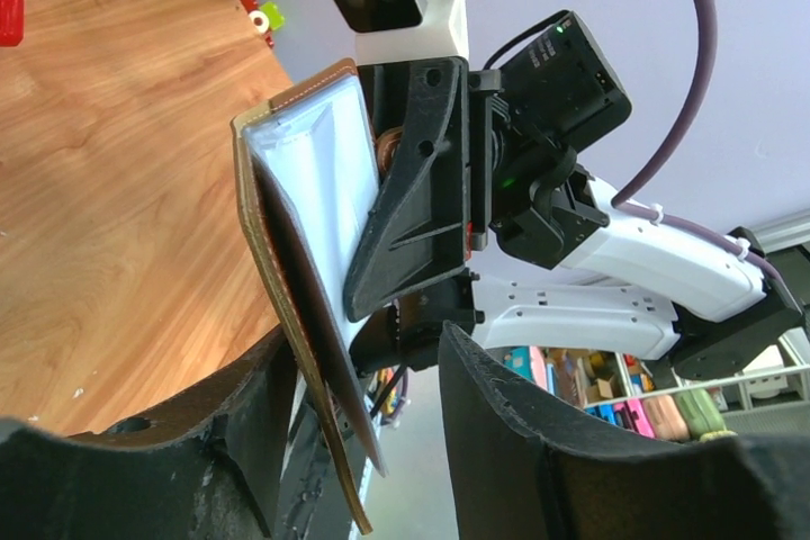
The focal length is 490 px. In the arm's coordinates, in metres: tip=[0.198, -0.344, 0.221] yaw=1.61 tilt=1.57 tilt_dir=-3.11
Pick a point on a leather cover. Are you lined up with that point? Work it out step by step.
Leather cover: at (326, 374)
Going straight down, the gripper lands at: (29, 459)
Error right in the picture ≈ -0.007 m, ignoring height (the point only appears right of the landing spot because of the viewpoint)
Error up in the picture ≈ -0.014 m, ignoring height (the point only appears above the landing spot because of the viewpoint)
Picture right, in the arm's axes = (cos(yaw), sin(yaw)) = (cos(1.61), sin(1.61)) = (-0.039, 0.999)
Picture up, in the arm's axes = (-sin(yaw), cos(yaw)) = (-0.999, -0.039)
Move = error right × picture right + error up × picture up = -0.007 × (-0.039, 0.999) + (-0.014) × (-0.999, -0.039) = (0.014, -0.006) m
Target = tip + move = (0.198, -0.344) + (0.014, -0.006) = (0.212, -0.350) m
Distance to move = √(0.014² + (-0.006)²) = 0.015 m
Lined up (within 0.02 m)? 0.015 < 0.02, so yes
